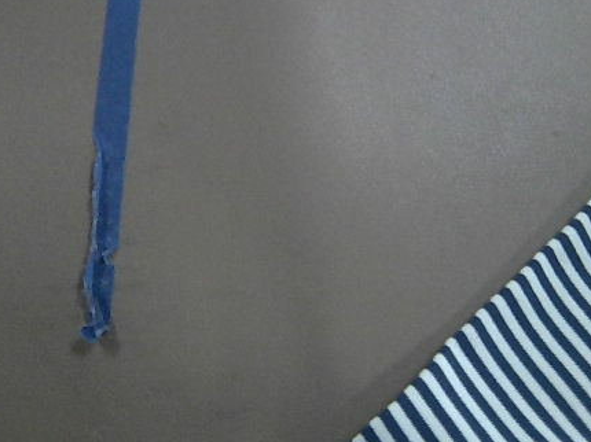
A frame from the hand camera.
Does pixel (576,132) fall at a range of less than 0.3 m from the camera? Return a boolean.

True

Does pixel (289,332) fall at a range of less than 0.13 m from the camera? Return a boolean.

False

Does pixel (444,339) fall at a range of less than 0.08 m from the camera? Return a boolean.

False

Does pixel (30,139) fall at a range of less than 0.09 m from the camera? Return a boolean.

False

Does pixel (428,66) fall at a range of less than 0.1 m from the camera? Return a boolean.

False

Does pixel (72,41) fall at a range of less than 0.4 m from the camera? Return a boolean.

True

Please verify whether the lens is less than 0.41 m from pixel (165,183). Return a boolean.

True

